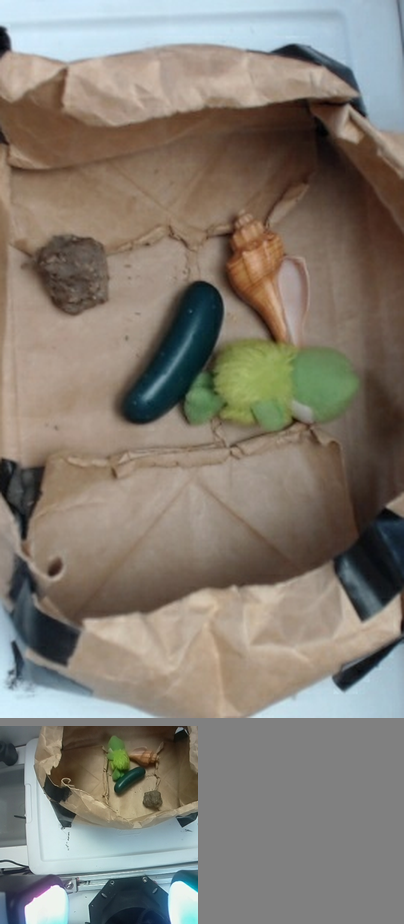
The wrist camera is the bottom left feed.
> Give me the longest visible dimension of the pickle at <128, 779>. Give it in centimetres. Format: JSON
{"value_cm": 7.3}
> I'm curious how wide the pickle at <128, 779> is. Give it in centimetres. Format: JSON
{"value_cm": 2.3}
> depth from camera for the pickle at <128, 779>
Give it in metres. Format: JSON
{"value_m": 0.273}
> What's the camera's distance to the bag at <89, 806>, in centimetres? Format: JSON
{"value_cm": 16.1}
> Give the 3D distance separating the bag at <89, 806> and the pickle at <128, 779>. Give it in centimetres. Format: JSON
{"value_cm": 14.5}
